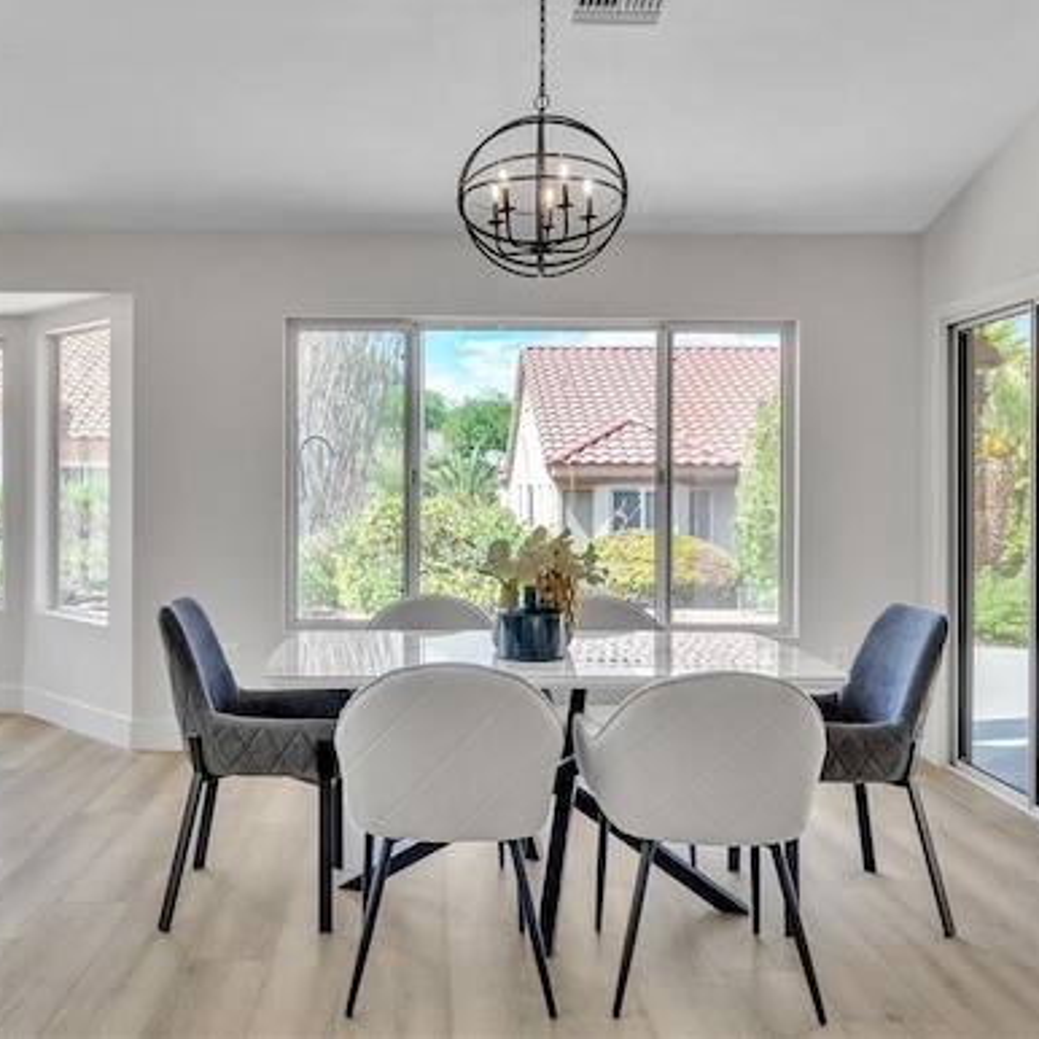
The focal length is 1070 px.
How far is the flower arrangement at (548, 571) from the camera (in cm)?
309.6
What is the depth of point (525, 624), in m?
3.025
